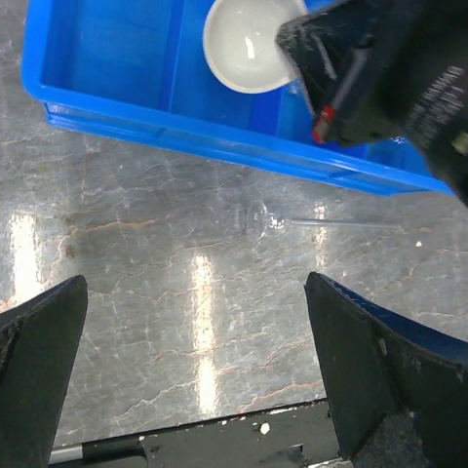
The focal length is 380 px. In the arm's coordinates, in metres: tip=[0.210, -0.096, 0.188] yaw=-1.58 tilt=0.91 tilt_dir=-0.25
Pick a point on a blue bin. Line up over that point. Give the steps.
Blue bin: pixel (115, 68)
Spot straight below the gripper: (137, 256)
Error right in the image ≈ -0.018 m
Error up in the image ≈ 0.153 m
Image right, in the arm's axes = (cos(yaw), sin(yaw)) = (cos(-1.58), sin(-1.58)) = (-0.009, -1.000)
Image up, in the arm's axes = (-sin(yaw), cos(yaw)) = (1.000, -0.009)
Move = error right × image right + error up × image up = -0.018 × (-0.009, -1.000) + 0.153 × (1.000, -0.009) = (0.153, 0.017) m
Target = tip + move = (0.210, -0.096) + (0.153, 0.017) = (0.363, -0.079) m
Distance to move = √(0.153² + 0.017²) = 0.154 m
Lined up to begin with (within 0.02 m)? 0.154 ≥ 0.02, so no
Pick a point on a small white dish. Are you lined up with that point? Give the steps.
Small white dish: pixel (246, 58)
Spot straight below the gripper: (137, 256)
Error right in the image ≈ 0.060 m
Error up in the image ≈ 0.133 m
Image right, in the arm's axes = (cos(yaw), sin(yaw)) = (cos(-1.58), sin(-1.58)) = (-0.009, -1.000)
Image up, in the arm's axes = (-sin(yaw), cos(yaw)) = (1.000, -0.009)
Move = error right × image right + error up × image up = 0.060 × (-0.009, -1.000) + 0.133 × (1.000, -0.009) = (0.132, -0.061) m
Target = tip + move = (0.210, -0.096) + (0.132, -0.061) = (0.342, -0.157) m
Distance to move = √(0.132² + (-0.061)²) = 0.145 m
Lined up (within 0.02 m)? 0.145 ≥ 0.02, so no
